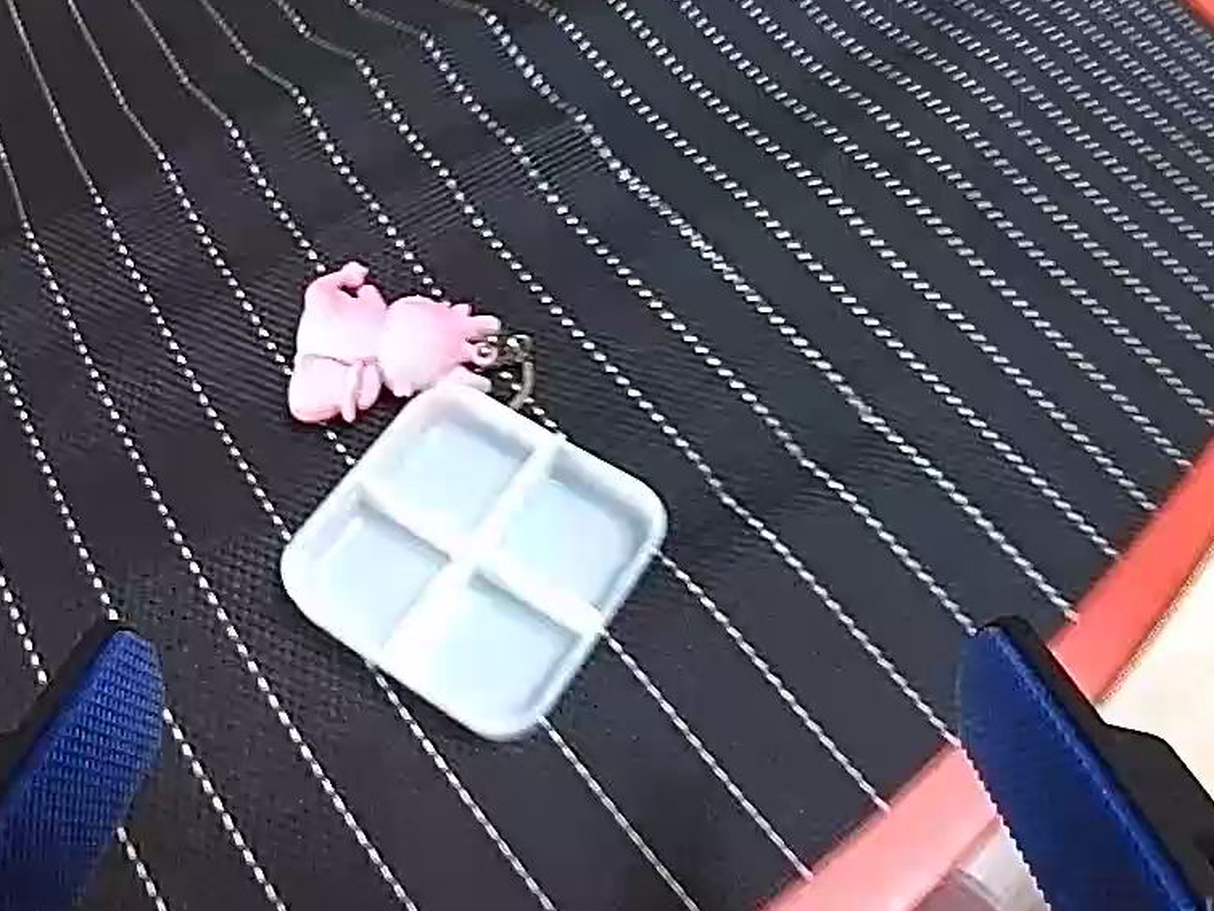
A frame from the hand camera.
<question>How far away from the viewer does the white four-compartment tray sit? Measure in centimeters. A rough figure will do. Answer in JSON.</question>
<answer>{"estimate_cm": 18}</answer>
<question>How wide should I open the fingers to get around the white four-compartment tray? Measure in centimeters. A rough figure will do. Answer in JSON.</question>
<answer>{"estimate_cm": 6}</answer>
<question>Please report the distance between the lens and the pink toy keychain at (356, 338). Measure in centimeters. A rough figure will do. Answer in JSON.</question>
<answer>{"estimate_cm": 21}</answer>
